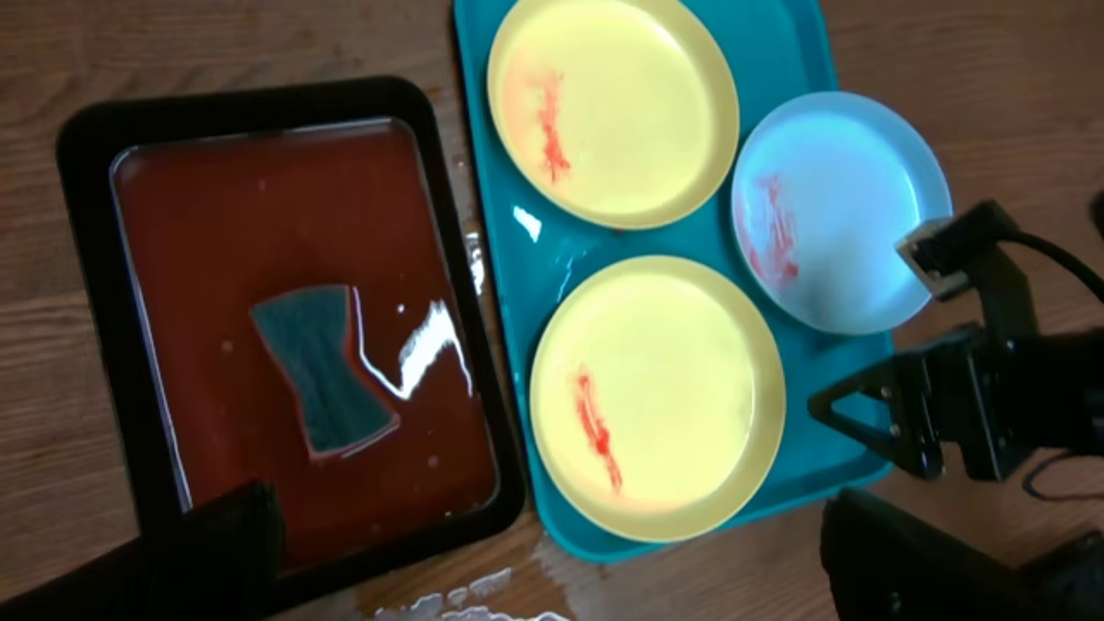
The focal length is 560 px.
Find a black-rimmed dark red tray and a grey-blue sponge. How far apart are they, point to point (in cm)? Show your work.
Black-rimmed dark red tray: pixel (207, 223), depth ≈ 31.8 cm
Grey-blue sponge: pixel (323, 366), depth ≈ 31.2 cm
Difference in the image plane ≈ 10.7 cm
Depth difference = 31.8 - 31.2 = 0.6 cm
Straight-line distance = √(difference in the image plane² + depth difference²) = √(10.7² + 0.6²) = 10.7 cm
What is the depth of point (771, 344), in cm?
40.7
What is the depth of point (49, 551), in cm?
28.4
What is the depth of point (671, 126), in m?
0.413
